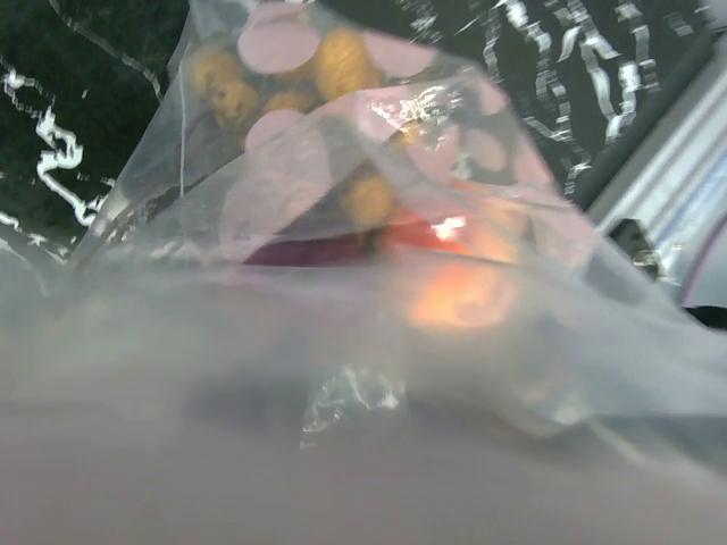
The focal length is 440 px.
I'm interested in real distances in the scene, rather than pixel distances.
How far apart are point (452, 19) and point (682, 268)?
30.7 cm

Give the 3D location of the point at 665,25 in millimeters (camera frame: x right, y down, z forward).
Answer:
(220, -184, 321)

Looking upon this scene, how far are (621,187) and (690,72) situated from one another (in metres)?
0.108

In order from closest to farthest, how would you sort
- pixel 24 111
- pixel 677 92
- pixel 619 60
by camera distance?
1. pixel 24 111
2. pixel 619 60
3. pixel 677 92

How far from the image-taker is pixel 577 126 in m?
0.308

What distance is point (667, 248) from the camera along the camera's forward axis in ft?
1.237

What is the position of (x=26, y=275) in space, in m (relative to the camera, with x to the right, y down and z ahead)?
(-0.150, -0.001, 0.194)

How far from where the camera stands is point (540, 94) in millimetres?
288

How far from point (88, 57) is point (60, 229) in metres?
0.075

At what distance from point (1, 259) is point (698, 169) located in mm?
484

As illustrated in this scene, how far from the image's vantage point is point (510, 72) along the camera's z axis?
0.275 meters

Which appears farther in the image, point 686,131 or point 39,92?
point 686,131

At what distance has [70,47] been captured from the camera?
7.21 inches

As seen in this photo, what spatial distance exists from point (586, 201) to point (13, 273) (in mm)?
353

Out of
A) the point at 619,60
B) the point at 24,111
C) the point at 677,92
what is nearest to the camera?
the point at 24,111

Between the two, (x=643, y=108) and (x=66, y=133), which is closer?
(x=66, y=133)

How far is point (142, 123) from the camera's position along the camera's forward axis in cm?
20.0

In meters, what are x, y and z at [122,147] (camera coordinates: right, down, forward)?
(-0.110, -0.059, 0.198)

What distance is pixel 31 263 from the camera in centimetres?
19.4

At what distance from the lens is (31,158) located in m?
0.186

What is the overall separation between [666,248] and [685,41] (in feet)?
0.528

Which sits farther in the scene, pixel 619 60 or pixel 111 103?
pixel 619 60

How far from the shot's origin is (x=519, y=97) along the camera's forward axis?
0.925 ft
